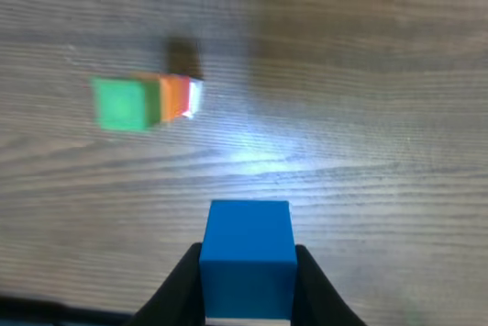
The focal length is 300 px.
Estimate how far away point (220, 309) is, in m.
0.066
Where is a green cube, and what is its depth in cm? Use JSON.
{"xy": [126, 97], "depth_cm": 15.4}
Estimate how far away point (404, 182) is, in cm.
26.1
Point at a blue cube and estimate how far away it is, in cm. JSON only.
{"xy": [249, 253], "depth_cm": 7.9}
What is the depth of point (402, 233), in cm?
27.8
